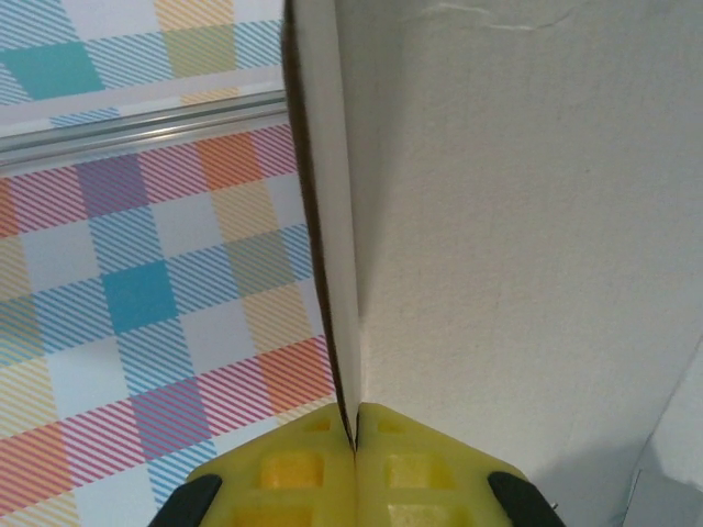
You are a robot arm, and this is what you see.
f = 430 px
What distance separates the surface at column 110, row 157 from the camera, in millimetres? Roughly 647 millimetres
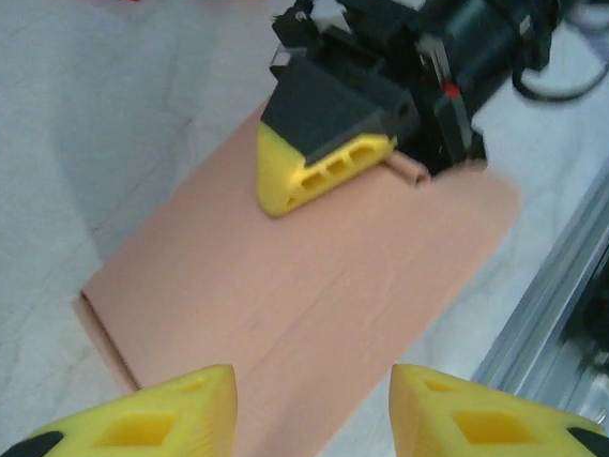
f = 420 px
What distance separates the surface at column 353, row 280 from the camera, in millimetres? Roughly 157 millimetres
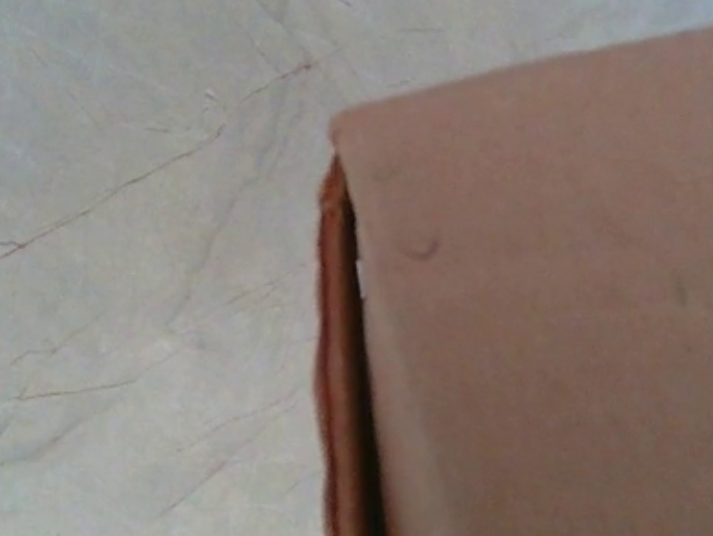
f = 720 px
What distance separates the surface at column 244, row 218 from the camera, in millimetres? Roughly 219 millimetres
